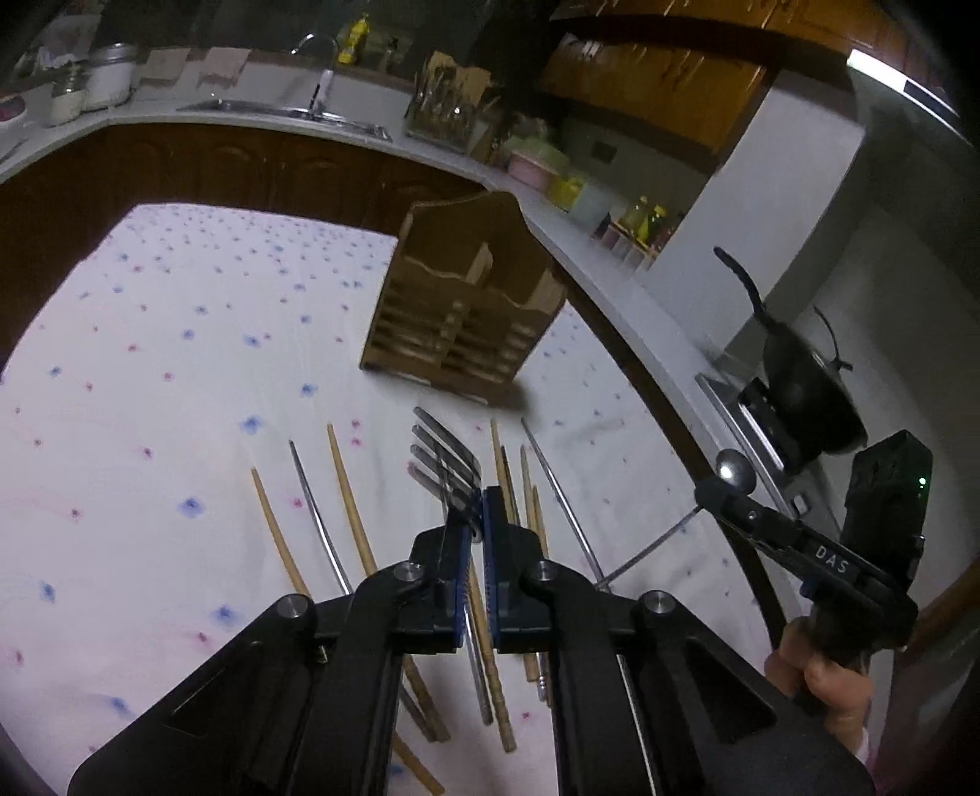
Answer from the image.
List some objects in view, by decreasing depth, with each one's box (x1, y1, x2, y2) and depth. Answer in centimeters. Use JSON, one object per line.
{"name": "gas stove", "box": [696, 374, 840, 539], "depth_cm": 50.5}
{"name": "wooden utensil holder", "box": [360, 192, 565, 404], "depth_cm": 29.1}
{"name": "wooden chopstick", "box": [519, 445, 541, 683], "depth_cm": 20.6}
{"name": "metal chopstick", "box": [435, 457, 493, 726], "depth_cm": 19.2}
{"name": "wooden chopstick", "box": [327, 424, 450, 742], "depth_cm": 16.6}

